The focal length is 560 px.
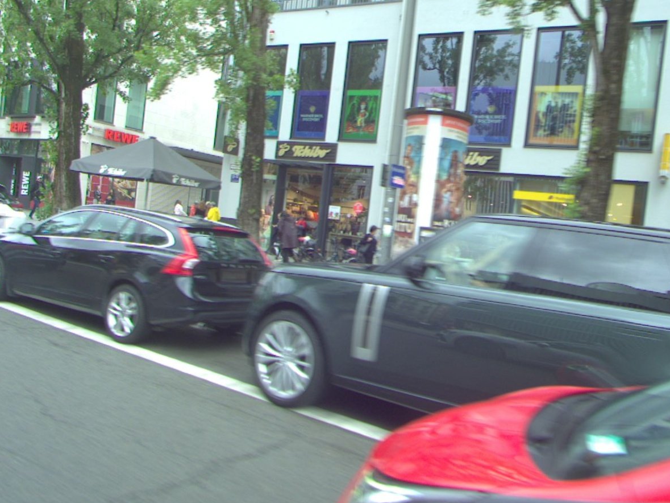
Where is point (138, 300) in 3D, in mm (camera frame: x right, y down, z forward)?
(-2105, 499, 6229)

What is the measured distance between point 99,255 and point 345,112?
14.9m

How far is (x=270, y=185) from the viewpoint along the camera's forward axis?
932 inches

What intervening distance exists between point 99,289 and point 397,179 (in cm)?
569

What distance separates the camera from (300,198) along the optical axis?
28617 mm

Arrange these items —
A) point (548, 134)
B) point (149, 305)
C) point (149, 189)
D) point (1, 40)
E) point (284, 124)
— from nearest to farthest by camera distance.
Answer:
1. point (149, 305)
2. point (548, 134)
3. point (1, 40)
4. point (284, 124)
5. point (149, 189)

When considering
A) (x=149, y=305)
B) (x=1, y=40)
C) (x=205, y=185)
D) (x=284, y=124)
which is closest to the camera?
(x=149, y=305)

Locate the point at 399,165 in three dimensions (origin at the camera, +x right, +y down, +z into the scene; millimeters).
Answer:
(1225, -1565, 10496)

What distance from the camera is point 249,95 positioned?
12.7 metres

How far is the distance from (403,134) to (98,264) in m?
6.06

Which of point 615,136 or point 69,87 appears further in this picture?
point 69,87

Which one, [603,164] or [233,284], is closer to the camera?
[233,284]

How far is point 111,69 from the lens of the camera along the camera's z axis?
19.8 m

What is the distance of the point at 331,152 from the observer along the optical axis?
2035 centimetres

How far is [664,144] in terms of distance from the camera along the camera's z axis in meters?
14.6

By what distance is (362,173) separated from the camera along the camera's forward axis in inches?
880

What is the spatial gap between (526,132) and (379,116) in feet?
17.1

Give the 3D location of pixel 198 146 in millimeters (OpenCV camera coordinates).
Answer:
(-8771, -6497, 36699)

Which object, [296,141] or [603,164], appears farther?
[296,141]

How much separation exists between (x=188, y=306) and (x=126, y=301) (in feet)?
2.66

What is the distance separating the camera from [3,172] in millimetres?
34818

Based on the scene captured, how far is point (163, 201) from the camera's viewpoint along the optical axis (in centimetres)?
3518

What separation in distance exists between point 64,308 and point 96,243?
153 cm
